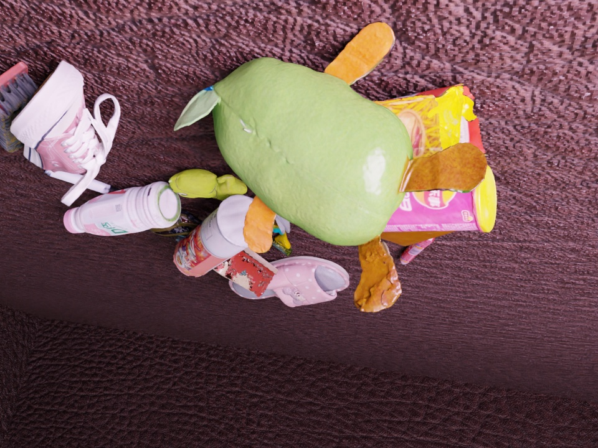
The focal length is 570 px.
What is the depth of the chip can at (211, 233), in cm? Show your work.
Edges: (178, 269), (252, 199)
Real size across the line of sight: about 14.9 cm
Apparent size = sqrt((252 - 178)^2 + (269 - 199)^2) = 102 px
Distance = focal length * real size / apparent size = 570 * 14.9 / 102 = 83.3 cm
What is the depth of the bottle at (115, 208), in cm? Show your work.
Edges: (63, 220), (180, 201)
Real size across the line of sight: about 18.0 cm
Apparent size = sqrt((180 - 63)^2 + (220 - 201)^2) = 119 px
Distance = focal length * real size / apparent size = 570 * 18.0 / 119 = 86.2 cm
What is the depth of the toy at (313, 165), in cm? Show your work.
Edges: (234, 70), (399, 295)
Real size across the line of sight: about 23.2 cm
Apparent size = sqrt((399 - 234)^2 + (295 - 70)^2) = 279 px
Distance = focal length * real size / apparent size = 570 * 23.2 / 279 = 47.4 cm
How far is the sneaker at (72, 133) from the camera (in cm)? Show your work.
Edges: (108, 93), (46, 171)
Real size across the line of sight: about 10.6 cm
Apparent size = sqrt((108 - 46)^2 + (171 - 93)^2) = 100 px
Distance = focal length * real size / apparent size = 570 * 10.6 / 100 = 60.4 cm
